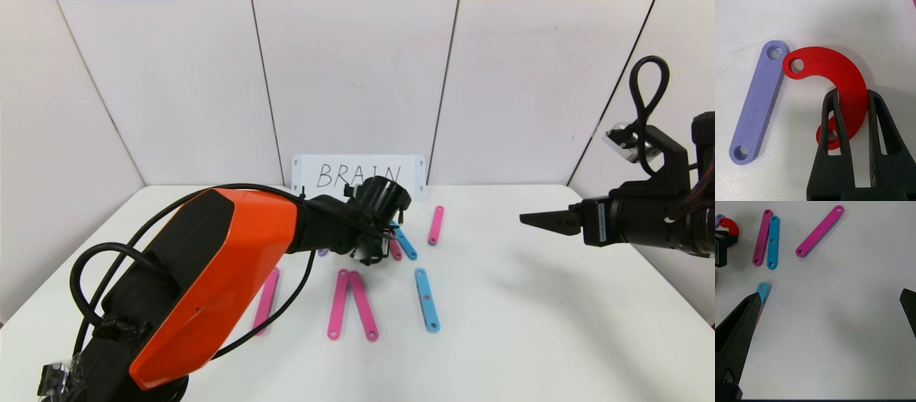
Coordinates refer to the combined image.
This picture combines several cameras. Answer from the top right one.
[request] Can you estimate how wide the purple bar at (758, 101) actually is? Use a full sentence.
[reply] The true width of the purple bar at (758, 101) is 2.0cm.
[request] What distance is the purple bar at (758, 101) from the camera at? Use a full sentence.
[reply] The camera depth at the purple bar at (758, 101) is 12.7cm.
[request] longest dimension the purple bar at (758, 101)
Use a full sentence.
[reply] The maximum extent of the purple bar at (758, 101) is roughly 8.9cm.
